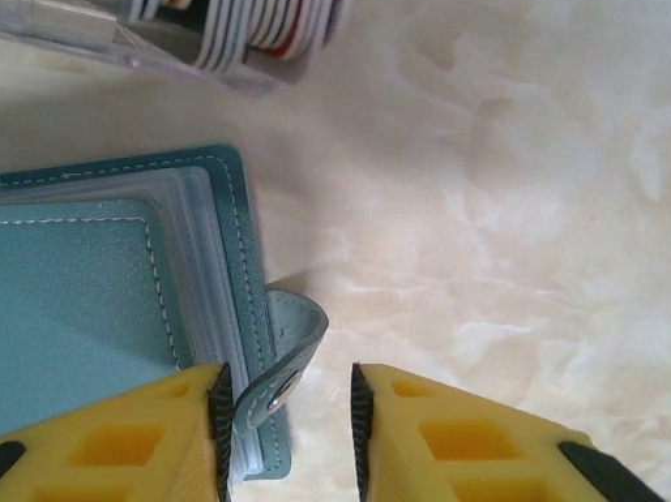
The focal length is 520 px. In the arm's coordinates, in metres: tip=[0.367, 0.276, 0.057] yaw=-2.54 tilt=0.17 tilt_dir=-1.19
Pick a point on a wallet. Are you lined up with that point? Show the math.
Wallet: at (68, 286)
Going straight down, the gripper lands at: (285, 276)
Error right in the image ≈ -0.046 m
Error up in the image ≈ 0.013 m
Image right, in the arm's axes = (cos(yaw), sin(yaw)) = (cos(-2.54), sin(-2.54)) = (-0.824, -0.566)
Image up, in the arm's axes = (-sin(yaw), cos(yaw)) = (0.566, -0.824)
Move = error right × image right + error up × image up = -0.046 × (-0.824, -0.566) + 0.013 × (0.566, -0.824) = (0.045, 0.015) m
Goal = tip + move = (0.367, 0.276) + (0.045, 0.015) = (0.412, 0.291) m
Length of the move = √(0.045² + 0.015²) = 0.047 m
Lined up (within 0.02 m)? 0.047 ≥ 0.02, so no
